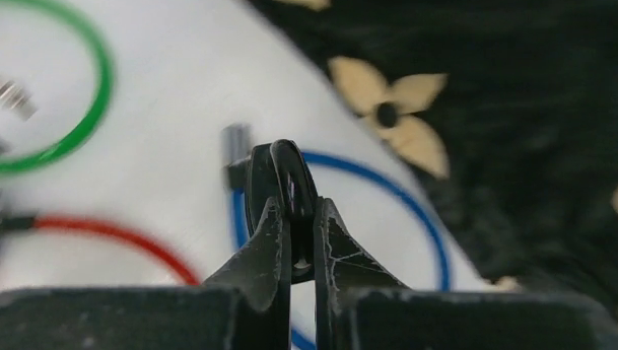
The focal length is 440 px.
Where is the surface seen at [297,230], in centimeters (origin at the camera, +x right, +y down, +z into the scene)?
(-0.3, 1.4, 11.5)

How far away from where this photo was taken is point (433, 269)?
407 millimetres

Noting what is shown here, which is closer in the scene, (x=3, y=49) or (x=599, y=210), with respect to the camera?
(x=599, y=210)

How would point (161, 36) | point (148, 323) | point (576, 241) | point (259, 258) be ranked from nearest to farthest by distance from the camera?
point (148, 323) → point (259, 258) → point (576, 241) → point (161, 36)

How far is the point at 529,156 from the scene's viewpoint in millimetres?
357

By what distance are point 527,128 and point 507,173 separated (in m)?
0.06

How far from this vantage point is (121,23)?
45.3 cm

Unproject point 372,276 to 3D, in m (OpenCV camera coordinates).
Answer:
(0.012, 0.019, 0.082)

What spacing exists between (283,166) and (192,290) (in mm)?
98

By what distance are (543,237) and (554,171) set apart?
0.252ft

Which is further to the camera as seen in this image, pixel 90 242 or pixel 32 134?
pixel 32 134

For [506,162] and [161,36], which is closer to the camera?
[506,162]

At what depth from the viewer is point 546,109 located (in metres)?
0.33

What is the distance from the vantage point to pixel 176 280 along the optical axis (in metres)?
0.37

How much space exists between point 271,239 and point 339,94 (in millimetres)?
368

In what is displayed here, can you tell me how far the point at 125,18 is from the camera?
0.46 m

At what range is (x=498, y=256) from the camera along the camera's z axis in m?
0.41

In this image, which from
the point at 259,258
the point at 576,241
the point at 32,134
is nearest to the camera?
the point at 259,258

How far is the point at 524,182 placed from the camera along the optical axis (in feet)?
1.23

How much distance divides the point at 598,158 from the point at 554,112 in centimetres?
4.7

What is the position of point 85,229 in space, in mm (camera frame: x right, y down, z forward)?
(-188, 46, 371)

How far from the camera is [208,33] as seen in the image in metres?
0.46

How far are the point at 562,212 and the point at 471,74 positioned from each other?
0.14 m
